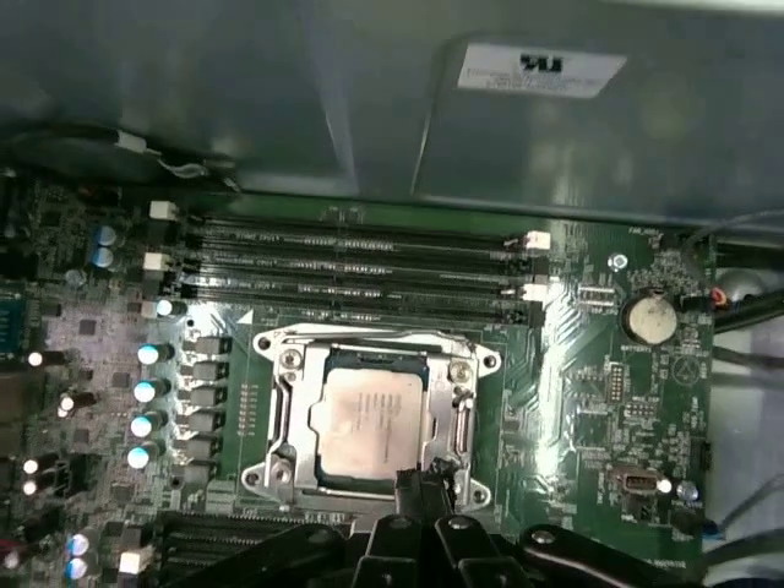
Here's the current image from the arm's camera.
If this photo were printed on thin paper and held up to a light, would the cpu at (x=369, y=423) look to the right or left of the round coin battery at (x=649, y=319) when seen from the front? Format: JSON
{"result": "left"}
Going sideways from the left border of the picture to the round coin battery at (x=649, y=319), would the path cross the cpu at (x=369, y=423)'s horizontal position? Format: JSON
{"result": "yes"}
